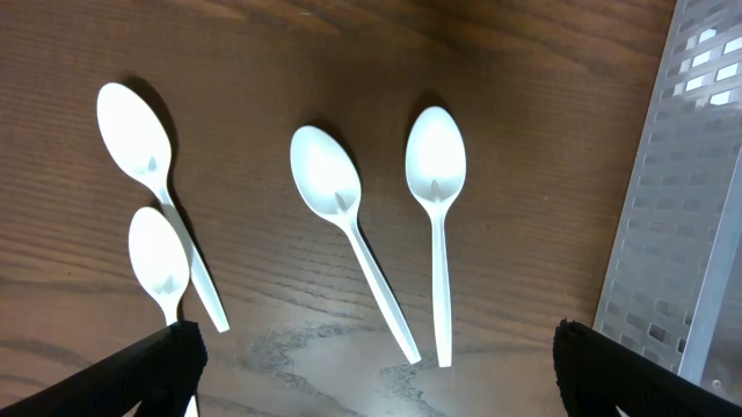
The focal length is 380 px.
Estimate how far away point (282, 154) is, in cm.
24.2
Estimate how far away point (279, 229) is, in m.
0.24
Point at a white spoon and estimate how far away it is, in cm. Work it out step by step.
Location: (155, 247)
Edges: (139, 209), (177, 308)
Size in the image = sqrt((177 - 139)^2 + (308 - 209)^2) = 106 px
Real size ≈ 6.8 cm
Distance from the camera = focal length * real size / size in the image = 380 * 6.8 / 106 = 24.4 cm
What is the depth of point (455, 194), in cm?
23.4
